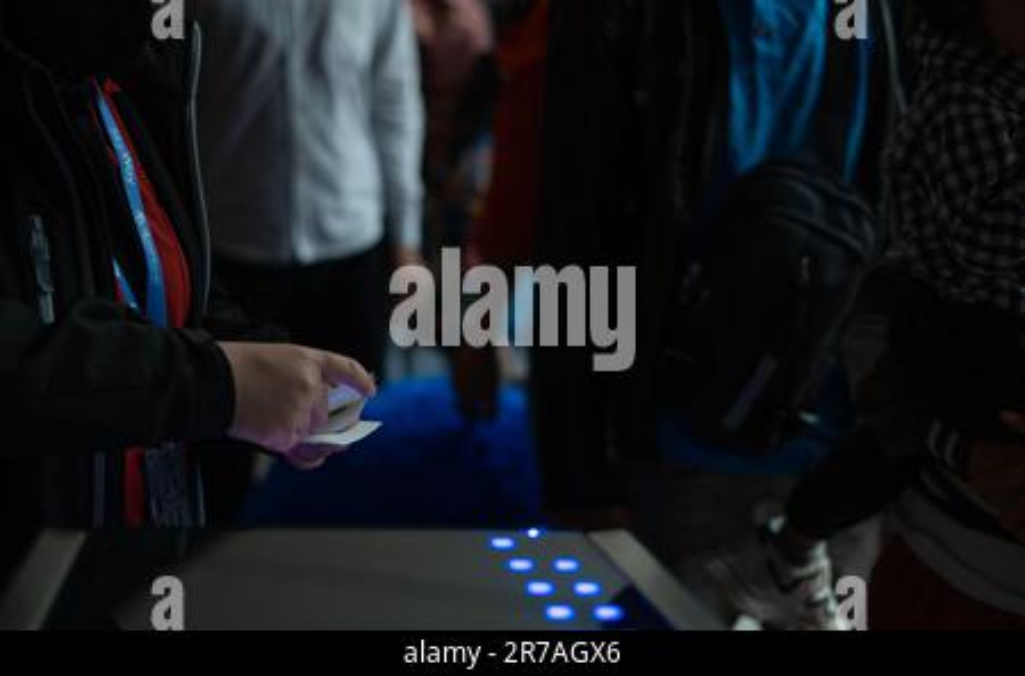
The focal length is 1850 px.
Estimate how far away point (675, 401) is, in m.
3.051
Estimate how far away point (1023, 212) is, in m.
2.429
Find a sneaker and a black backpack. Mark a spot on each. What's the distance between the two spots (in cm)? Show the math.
Sneaker: pixel (780, 583), depth ≈ 292.5 cm
Black backpack: pixel (768, 306), depth ≈ 293.7 cm
Offset in the image plane ≈ 44.0 cm
Depth offset = 293.7 - 292.5 = 1.2 cm
Distance = √(offset in the image plane² + depth offset²) = √(44.0² + 1.2²) = 44.0 cm
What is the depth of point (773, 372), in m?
2.971
